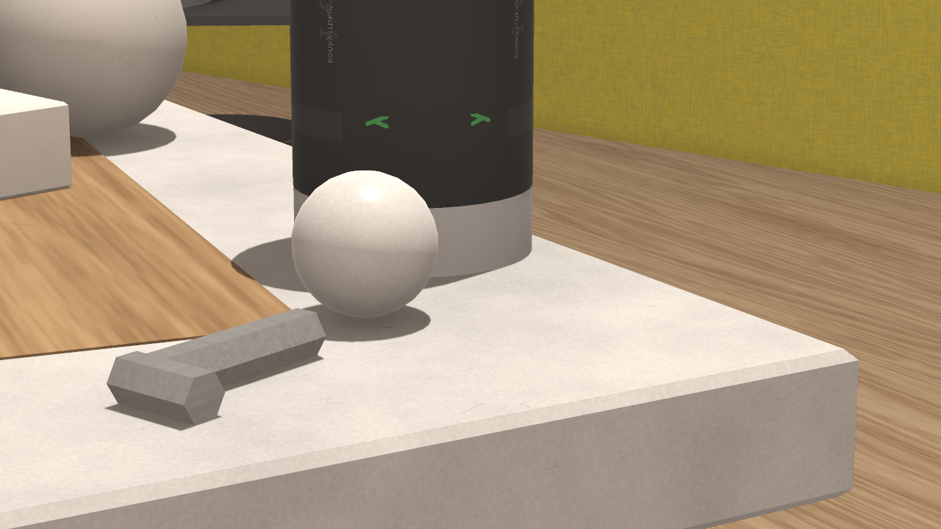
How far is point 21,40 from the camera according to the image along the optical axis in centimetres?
56.8

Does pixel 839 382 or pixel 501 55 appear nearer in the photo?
pixel 839 382

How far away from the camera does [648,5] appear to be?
158.28 inches

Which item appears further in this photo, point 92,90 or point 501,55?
point 92,90

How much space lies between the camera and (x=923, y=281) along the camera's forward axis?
310.0 cm

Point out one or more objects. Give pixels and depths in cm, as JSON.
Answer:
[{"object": "hex key", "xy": [212, 365], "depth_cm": 37.0}]

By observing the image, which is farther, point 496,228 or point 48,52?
point 48,52

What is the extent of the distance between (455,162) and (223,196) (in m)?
0.100

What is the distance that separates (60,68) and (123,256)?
119 mm

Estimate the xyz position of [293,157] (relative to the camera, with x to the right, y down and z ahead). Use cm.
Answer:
(-3.9, -2.3, 46.4)

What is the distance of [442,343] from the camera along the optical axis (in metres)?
0.402

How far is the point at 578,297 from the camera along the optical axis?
0.434 m

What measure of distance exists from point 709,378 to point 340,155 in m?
0.105

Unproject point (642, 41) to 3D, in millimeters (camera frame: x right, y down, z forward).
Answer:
(328, -425, 4045)

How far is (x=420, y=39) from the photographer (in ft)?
1.433

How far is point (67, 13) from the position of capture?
56.5cm

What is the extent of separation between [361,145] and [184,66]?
4.574 meters

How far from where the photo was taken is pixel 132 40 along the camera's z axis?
57.1 cm
